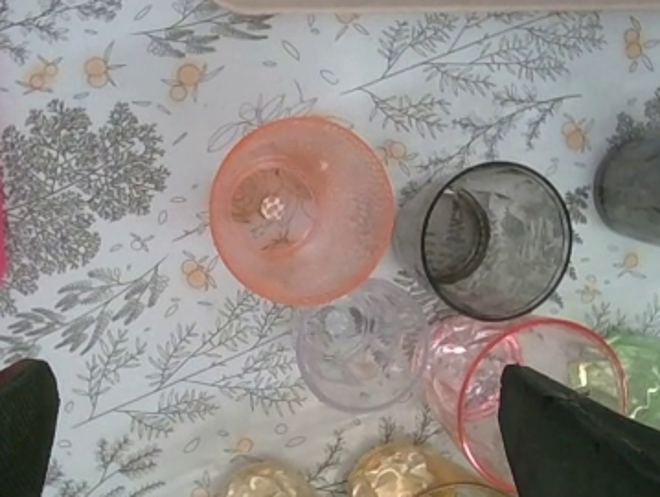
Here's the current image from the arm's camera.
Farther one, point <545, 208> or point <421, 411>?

point <421, 411>

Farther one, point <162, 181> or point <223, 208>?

point <162, 181>

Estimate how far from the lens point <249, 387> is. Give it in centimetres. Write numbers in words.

forty centimetres

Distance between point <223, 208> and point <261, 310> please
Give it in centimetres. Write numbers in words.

twelve centimetres

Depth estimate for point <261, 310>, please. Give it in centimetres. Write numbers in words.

thirty-nine centimetres

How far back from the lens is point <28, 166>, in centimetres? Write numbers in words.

thirty-six centimetres

